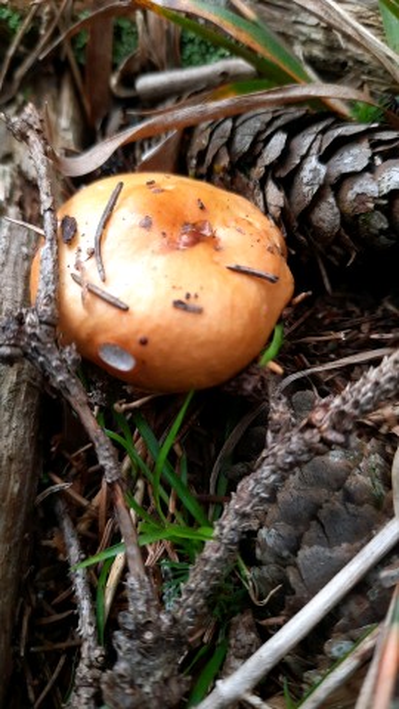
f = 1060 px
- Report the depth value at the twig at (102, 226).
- 20.7cm
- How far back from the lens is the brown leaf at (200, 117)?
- 23.3cm
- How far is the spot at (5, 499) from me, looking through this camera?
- 20.6cm
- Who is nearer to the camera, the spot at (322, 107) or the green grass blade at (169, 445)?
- The green grass blade at (169, 445)
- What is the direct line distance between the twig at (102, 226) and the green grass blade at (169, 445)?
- 4.5cm
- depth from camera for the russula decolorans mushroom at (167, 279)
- 20.1cm
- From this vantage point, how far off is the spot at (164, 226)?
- 20.7cm
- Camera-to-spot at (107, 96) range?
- 27.4cm
